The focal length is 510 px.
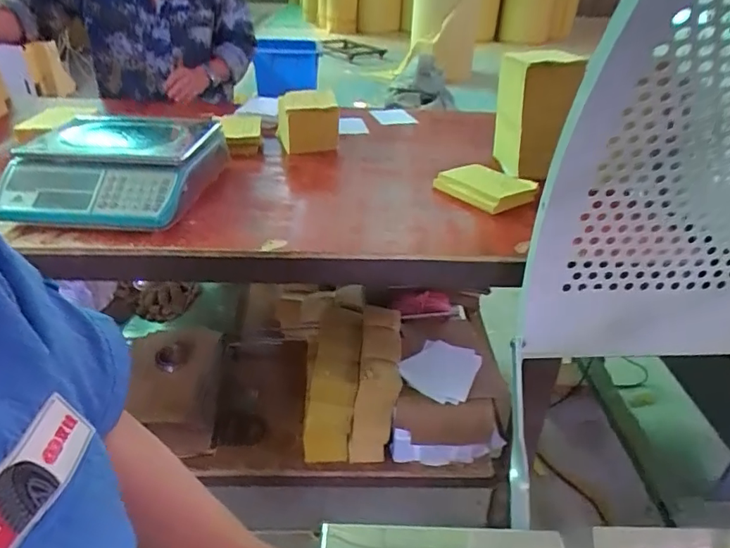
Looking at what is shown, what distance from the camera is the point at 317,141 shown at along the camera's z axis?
1.158 m

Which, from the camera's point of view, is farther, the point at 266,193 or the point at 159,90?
the point at 159,90

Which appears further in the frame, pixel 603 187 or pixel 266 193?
pixel 266 193

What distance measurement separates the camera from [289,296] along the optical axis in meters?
1.387

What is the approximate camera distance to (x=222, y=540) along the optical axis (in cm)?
35.9

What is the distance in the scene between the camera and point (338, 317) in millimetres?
1165

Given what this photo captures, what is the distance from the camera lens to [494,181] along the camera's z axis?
107.6 cm

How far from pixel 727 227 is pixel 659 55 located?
10.87 inches

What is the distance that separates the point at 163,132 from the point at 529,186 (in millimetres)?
693

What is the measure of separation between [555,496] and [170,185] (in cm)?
129.9

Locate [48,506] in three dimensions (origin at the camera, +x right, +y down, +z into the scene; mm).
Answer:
(-124, 91, 200)

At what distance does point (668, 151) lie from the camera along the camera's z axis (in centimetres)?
55.4

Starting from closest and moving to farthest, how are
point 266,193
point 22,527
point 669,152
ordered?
point 22,527 < point 669,152 < point 266,193

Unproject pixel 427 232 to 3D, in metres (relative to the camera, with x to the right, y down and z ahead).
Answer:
(0.111, -0.074, 0.904)

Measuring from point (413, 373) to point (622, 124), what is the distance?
24.88 inches

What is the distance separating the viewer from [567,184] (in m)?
0.570

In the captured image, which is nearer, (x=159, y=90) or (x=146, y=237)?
(x=146, y=237)

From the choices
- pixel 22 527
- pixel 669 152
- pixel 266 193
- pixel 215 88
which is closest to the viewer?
pixel 22 527

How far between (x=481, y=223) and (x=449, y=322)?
329 mm

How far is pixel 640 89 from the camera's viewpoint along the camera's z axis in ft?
1.614

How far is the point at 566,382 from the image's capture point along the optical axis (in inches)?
61.88

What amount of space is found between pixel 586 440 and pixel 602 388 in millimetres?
170

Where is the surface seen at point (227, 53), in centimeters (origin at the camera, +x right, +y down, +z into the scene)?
(-37.1, -59.3, 137.3)
